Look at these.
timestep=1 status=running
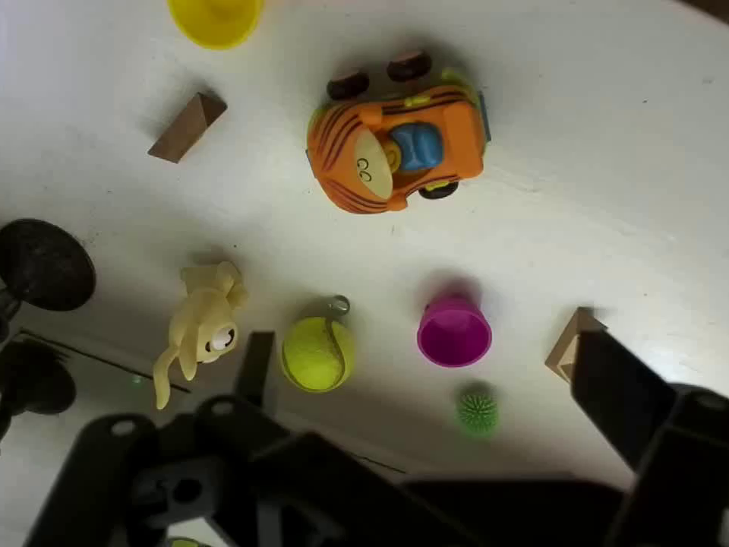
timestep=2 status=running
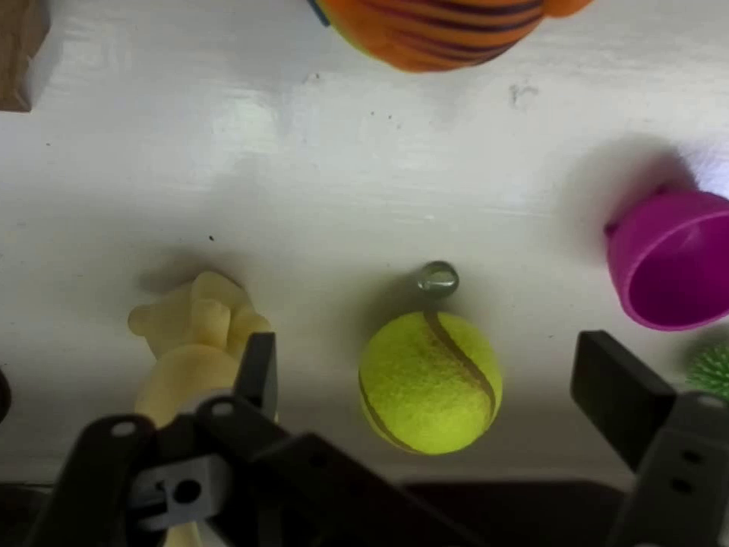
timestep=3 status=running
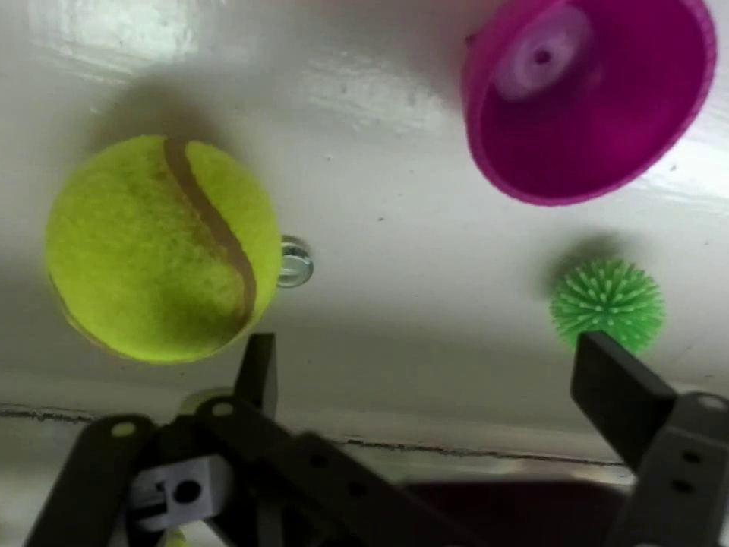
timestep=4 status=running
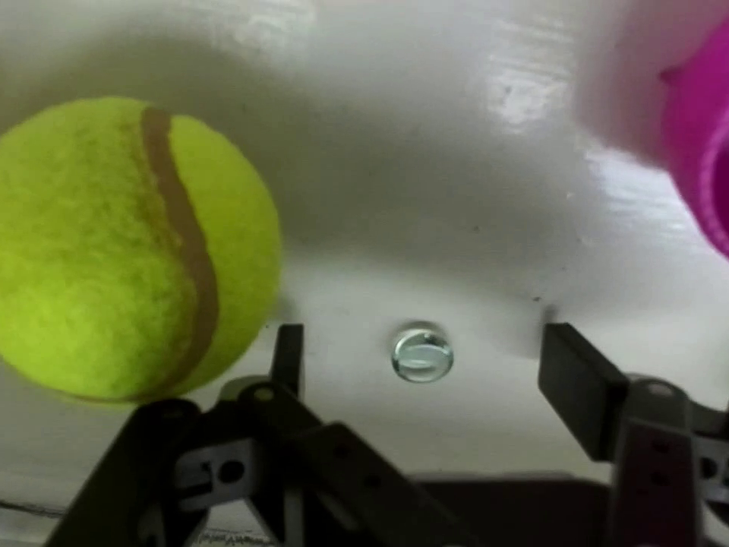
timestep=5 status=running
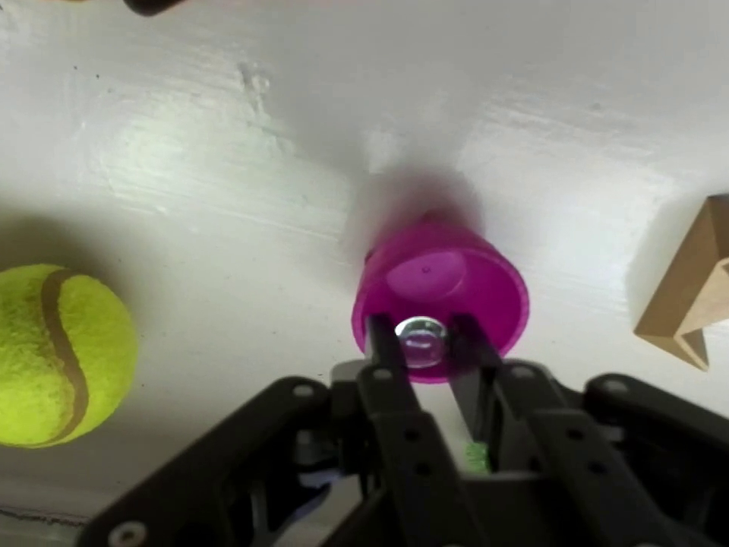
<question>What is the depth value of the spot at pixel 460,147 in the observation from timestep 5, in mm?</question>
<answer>192 mm</answer>
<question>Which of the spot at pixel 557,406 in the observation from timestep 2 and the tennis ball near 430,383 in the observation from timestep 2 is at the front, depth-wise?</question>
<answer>the tennis ball near 430,383 in the observation from timestep 2</answer>
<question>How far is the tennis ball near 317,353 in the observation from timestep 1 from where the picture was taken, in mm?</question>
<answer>450 mm</answer>
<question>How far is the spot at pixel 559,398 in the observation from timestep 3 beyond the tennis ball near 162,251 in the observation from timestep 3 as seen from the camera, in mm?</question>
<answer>162 mm</answer>
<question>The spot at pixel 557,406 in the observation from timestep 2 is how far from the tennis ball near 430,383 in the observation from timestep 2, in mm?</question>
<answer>133 mm</answer>
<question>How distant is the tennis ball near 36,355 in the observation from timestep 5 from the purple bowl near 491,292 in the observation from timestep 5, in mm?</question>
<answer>152 mm</answer>
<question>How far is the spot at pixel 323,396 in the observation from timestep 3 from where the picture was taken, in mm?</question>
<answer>267 mm</answer>
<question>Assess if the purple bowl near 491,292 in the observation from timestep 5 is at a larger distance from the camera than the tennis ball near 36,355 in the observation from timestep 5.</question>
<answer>yep</answer>
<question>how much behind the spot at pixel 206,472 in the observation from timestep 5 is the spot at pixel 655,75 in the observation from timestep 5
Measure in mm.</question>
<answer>89 mm</answer>
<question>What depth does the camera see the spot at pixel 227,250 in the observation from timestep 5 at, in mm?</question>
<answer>209 mm</answer>
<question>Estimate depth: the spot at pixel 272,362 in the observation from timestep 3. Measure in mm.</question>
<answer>142 mm</answer>
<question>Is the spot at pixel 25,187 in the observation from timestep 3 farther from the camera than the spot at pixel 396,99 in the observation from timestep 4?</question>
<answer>yep</answer>
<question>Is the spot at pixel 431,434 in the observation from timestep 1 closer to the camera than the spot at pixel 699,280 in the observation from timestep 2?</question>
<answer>nope</answer>
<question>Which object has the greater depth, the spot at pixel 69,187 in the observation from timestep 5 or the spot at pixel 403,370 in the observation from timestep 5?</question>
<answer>the spot at pixel 69,187 in the observation from timestep 5</answer>
